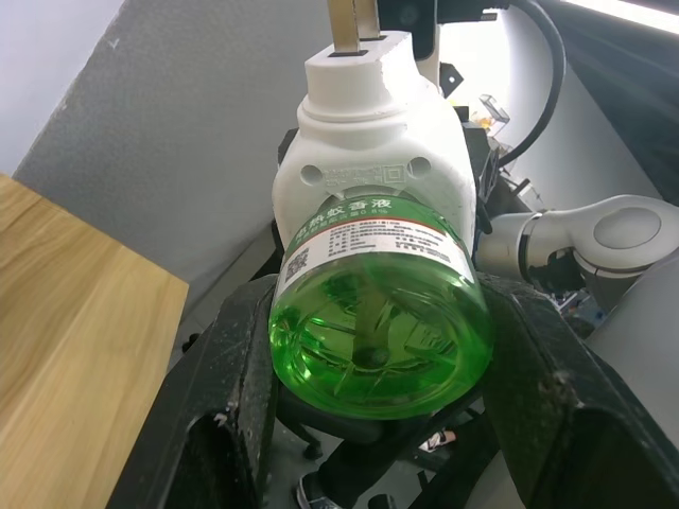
the green liquid bottle at pixel x=380, y=320 width (real) = 3.8cm.
camera-to-green liquid bottle at pixel x=380, y=320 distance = 7.7cm.
